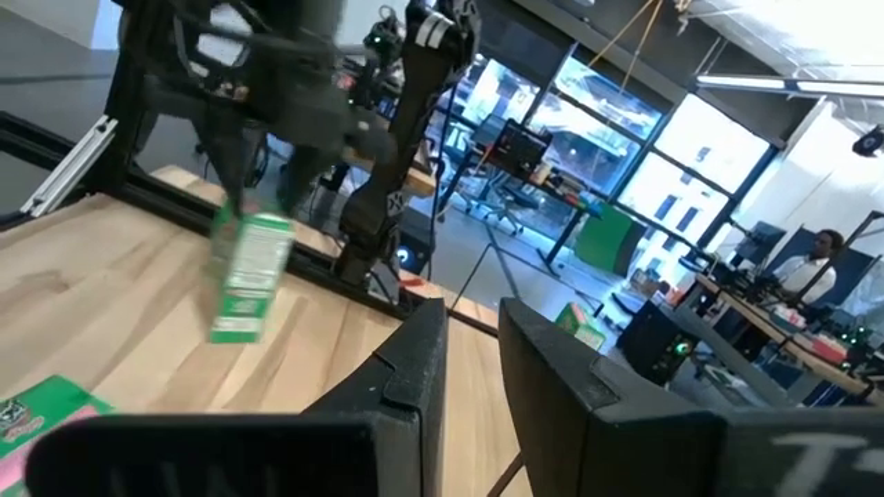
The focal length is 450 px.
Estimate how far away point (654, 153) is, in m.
4.531
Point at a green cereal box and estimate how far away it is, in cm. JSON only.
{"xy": [575, 319], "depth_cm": 61.5}
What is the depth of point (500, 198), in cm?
432.9
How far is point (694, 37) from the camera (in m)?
4.190
